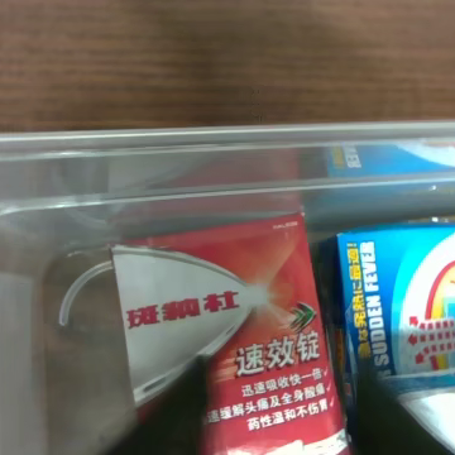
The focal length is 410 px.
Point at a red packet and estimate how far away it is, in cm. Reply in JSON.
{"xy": [218, 283], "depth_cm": 13.9}
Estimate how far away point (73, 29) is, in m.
0.181
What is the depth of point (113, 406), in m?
0.160
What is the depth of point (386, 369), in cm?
15.5
